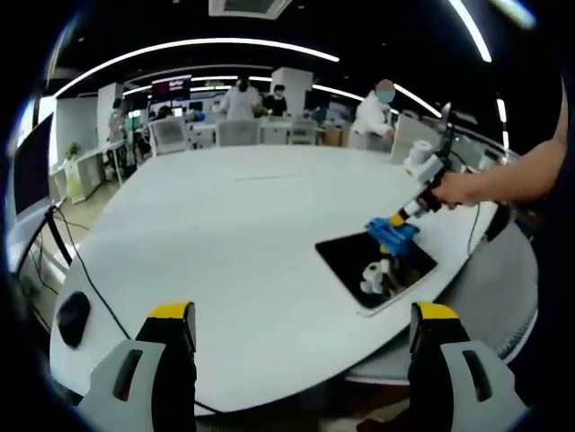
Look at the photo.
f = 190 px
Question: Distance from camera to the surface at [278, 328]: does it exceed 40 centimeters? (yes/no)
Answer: no

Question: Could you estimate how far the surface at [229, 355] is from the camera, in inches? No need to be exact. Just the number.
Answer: 6

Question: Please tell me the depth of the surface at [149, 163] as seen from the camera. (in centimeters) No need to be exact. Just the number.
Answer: 77

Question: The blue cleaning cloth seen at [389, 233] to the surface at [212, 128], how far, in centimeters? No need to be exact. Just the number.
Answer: 291

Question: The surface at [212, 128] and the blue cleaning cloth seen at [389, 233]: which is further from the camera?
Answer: surface at [212, 128]

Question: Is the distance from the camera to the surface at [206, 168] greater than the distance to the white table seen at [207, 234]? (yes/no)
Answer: yes

